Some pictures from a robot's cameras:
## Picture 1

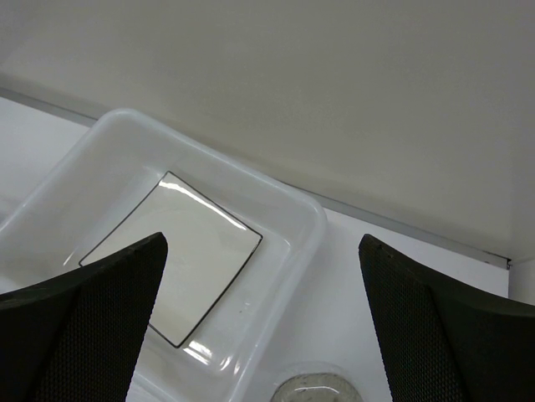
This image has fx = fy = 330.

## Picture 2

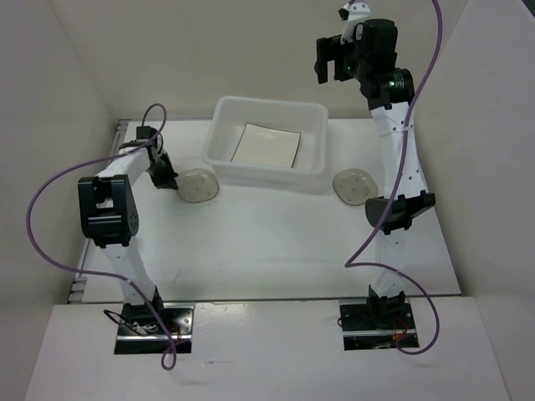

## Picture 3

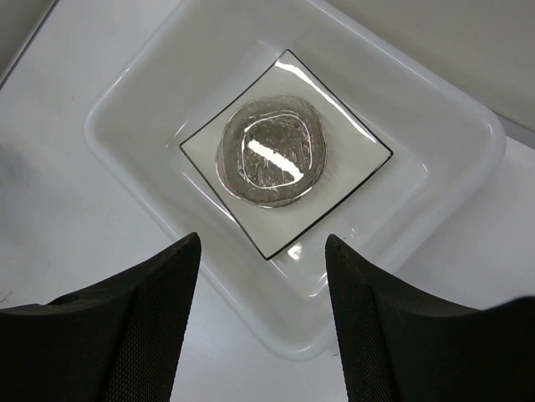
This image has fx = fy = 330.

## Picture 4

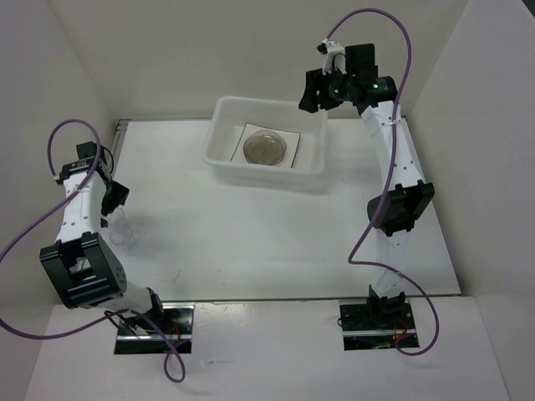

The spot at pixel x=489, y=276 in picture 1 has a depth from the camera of 58.1 cm.
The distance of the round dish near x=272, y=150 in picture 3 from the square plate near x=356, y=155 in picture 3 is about 11.3 cm.
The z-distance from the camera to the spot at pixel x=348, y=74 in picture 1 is 36.4 cm.
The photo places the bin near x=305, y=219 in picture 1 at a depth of 49.6 cm.
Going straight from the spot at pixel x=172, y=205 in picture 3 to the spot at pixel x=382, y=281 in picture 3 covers 35.3 cm.
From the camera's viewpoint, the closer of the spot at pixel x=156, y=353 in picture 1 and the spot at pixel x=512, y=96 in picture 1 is the spot at pixel x=512, y=96 in picture 1.
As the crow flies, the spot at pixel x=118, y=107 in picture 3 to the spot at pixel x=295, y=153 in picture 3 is 23.6 cm.
